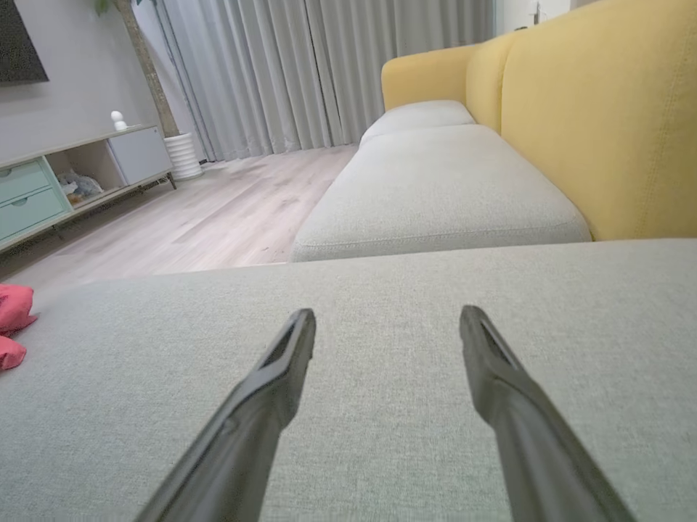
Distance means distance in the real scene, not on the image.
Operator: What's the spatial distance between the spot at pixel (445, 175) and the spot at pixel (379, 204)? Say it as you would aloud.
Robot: Eight inches
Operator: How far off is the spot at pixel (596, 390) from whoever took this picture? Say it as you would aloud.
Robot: Nine inches
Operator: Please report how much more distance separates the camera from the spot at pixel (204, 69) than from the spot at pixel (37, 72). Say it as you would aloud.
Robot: Fifty-three inches
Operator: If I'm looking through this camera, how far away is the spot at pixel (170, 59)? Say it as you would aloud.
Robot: One hundred forty-nine inches
